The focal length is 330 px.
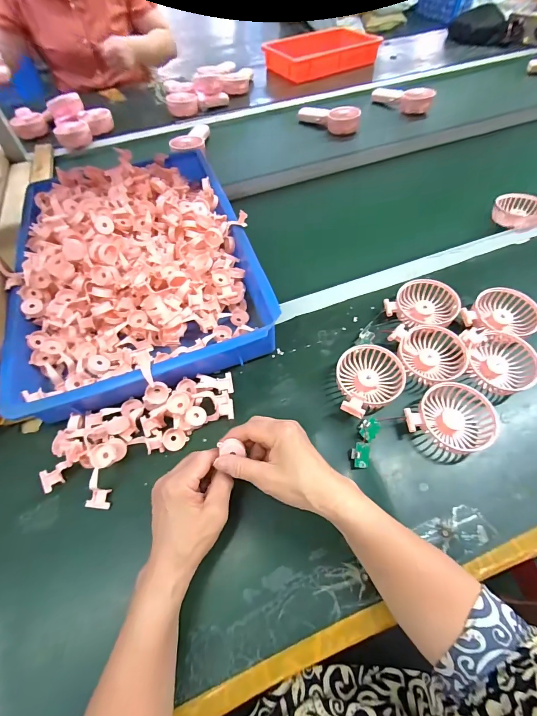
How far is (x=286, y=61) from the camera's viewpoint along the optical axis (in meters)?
1.09

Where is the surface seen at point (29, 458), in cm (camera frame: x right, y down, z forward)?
(-32.9, 13.9, 44.9)

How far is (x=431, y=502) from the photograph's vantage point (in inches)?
15.27

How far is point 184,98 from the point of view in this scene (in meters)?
0.94

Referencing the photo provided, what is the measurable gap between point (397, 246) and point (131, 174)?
0.55 meters

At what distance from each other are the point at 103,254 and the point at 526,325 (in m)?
0.64

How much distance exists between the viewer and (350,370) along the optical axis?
0.47 metres

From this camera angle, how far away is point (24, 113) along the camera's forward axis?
95.9 cm

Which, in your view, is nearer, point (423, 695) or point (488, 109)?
point (423, 695)

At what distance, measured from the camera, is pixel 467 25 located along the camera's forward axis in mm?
1190

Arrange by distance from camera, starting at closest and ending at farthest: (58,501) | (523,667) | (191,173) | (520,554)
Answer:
1. (523,667)
2. (520,554)
3. (58,501)
4. (191,173)

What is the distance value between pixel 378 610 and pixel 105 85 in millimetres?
1543

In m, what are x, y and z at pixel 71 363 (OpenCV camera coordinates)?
(-0.278, 0.007, 0.459)

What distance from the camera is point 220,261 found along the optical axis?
0.54 metres

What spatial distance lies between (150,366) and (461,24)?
1.70m

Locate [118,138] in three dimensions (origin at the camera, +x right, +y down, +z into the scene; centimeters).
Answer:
(-41.7, -61.2, 90.7)

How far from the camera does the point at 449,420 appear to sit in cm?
42.0

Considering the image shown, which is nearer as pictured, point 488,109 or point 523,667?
point 523,667

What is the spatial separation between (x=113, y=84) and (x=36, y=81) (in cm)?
24.7

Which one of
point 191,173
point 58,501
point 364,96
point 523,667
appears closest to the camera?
point 523,667

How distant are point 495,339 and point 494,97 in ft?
3.49

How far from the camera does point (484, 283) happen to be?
55.0 cm
